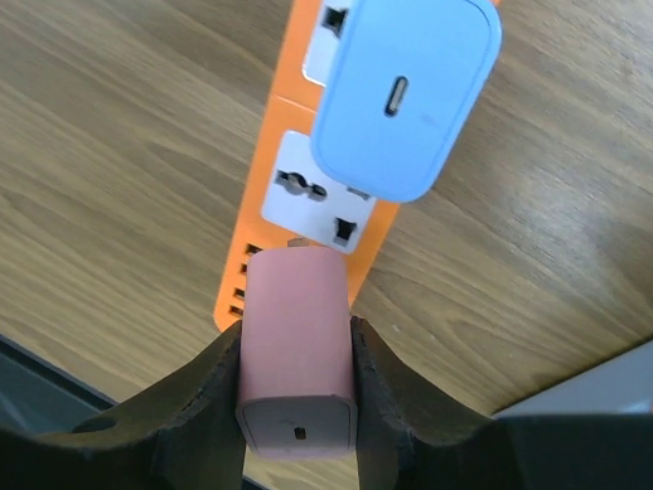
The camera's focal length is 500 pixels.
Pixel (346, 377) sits 11.2 centimeters from the camera.
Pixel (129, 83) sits 18.9 centimeters from the camera.
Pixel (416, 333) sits 21.7 centimeters from the camera.
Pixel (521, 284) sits 19.1 centimeters from the camera.
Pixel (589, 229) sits 17.3 centimeters from the camera.
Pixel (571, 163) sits 16.3 centimeters from the camera.
